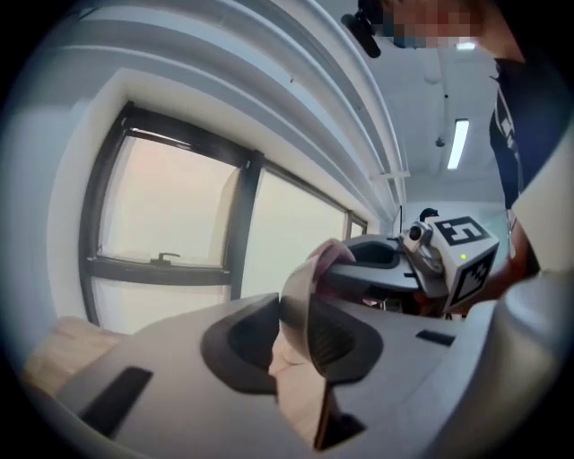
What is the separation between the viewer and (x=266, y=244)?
103.0cm

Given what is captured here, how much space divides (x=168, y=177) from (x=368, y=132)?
131.5 centimetres

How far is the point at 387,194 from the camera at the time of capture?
1.617m

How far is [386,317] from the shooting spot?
5.1cm

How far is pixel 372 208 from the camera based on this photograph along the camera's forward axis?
6.606 ft

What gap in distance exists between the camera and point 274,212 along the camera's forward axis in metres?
1.081

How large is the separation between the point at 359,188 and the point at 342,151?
0.664m

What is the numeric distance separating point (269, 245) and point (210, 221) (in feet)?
1.531

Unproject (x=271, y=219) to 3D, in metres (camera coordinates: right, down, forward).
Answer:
(-0.136, -0.072, 1.058)

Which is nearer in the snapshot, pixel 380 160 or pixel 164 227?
pixel 164 227

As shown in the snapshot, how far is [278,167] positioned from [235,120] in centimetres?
50.9

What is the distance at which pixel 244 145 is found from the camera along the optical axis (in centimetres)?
80.5

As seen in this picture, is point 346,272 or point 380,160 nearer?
point 346,272

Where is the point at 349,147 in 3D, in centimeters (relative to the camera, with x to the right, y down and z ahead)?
(49.7, -66.4, 96.3)

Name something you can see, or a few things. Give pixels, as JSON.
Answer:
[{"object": "thin-walled beige bowl", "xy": [297, 294]}]

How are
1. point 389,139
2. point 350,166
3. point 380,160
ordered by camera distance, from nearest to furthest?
point 389,139 < point 380,160 < point 350,166

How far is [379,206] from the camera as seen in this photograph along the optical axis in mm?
2090

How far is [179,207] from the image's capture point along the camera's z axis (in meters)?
0.646
